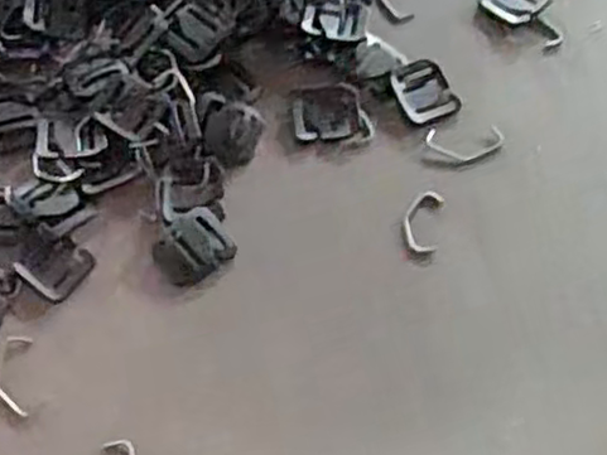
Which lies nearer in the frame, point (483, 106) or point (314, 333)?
point (314, 333)

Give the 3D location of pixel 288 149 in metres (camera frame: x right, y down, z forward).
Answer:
(-0.008, -0.040, 0.457)

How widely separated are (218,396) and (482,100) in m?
0.209

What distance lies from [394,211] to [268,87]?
0.094 metres

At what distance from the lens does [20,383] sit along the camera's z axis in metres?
0.389

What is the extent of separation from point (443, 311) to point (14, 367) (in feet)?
0.644

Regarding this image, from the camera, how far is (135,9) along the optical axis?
47.6 centimetres

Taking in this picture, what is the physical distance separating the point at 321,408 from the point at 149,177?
140mm

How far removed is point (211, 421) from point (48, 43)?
0.728ft

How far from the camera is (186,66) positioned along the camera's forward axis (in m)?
0.459

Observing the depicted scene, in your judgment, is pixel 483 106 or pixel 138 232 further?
pixel 483 106

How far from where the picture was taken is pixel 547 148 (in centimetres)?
46.4

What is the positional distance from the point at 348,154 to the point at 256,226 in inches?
2.46

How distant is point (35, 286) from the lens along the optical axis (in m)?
0.411

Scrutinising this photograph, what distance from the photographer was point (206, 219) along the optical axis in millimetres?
434

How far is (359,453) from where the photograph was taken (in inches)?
15.16

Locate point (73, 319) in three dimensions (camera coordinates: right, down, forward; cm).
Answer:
(-10.6, 4.2, 40.5)

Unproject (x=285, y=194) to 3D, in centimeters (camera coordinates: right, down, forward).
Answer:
(-0.9, -1.6, 44.5)

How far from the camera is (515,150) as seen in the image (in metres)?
0.463

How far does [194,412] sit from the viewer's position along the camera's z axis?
1.279ft
